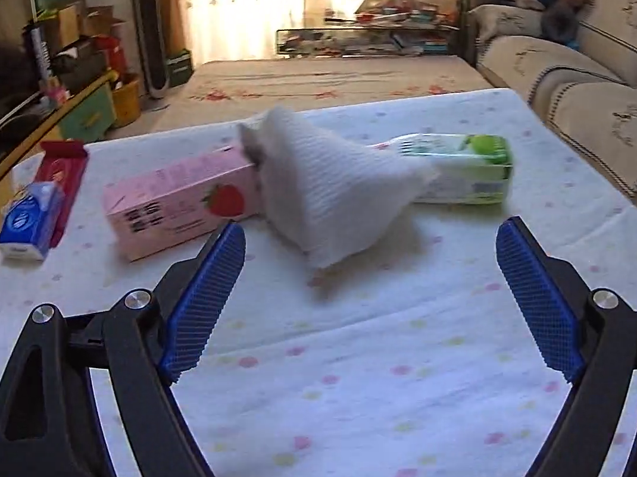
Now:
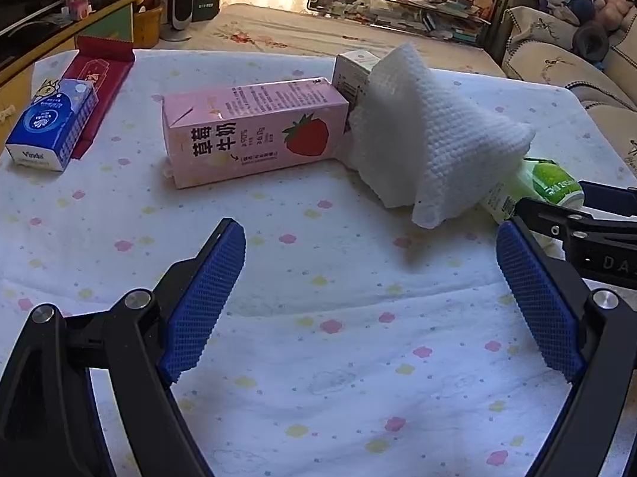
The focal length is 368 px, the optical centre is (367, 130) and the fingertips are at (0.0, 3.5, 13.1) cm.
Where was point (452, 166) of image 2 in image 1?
[330, 210]
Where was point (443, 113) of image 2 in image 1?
[315, 163]
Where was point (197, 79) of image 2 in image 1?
[139, 164]
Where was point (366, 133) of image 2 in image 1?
[270, 189]
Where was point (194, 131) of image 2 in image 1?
[127, 214]
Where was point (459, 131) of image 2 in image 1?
[332, 177]
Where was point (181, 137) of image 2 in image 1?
[119, 221]
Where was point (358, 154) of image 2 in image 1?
[270, 209]
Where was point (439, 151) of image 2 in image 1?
[315, 199]
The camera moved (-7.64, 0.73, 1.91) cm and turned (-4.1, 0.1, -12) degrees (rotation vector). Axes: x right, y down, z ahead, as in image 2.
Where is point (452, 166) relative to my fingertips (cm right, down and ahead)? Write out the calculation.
Same point in image 1: (330, 210)
Lens distortion: small
With the camera's turn undone = (330, 210) rotated by (4.1, -0.1, 12) degrees = (317, 174)
Disparity in x = 317 - 452 = -135 px
Pixels from centre = 317 - 367 = -50 px
Depth = (focal length * move right - pixels from centre * move ahead) / disparity = (368 * (-7.64) - (-50) * 1.91) / (-135) = (-2811.52 - (-95.5)) / (-135) = -2716.02 / (-135) = 20.1 cm
Right of the camera = (x - centre x) * depth / focal length = (452 - 367) * 20.1 / 368 = 4.6 cm
Down from the camera = (y - centre y) * depth / focal length = (166 - 130) * 20.1 / 368 = 2.0 cm
Offset = (right, down, depth) - fingertips = (4.6, 2.0, 20.1) - (0.0, 3.5, 13.1) = (4.6, -1.5, 7.0) cm
Between the fingers? no
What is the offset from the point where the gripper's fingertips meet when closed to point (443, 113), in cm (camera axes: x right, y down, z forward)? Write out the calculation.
Same point in image 1: (315, 163)
Lens distortion: small
With the camera's turn undone = (315, 163) rotated by (4.1, -0.1, 12) degrees = (312, 125)
Disparity in x = 312 - 443 = -131 px
Pixels from centre = 312 - 367 = -55 px
Depth = (focal length * move right - pixels from centre * move ahead) / disparity = (368 * (-7.64) - (-55) * 1.91) / (-131) = (-2811.52 - (-105.05)) / (-131) = -2706.47 / (-131) = 20.7 cm
Right of the camera = (x - centre x) * depth / focal length = (443 - 367) * 20.7 / 368 = 4.3 cm
Down from the camera = (y - centre y) * depth / focal length = (113 - 130) * 20.7 / 368 = -1.0 cm
Offset = (right, down, depth) - fingertips = (4.3, -1.0, 20.7) - (0.0, 3.5, 13.1) = (4.3, -4.5, 7.6) cm
Between the fingers? no
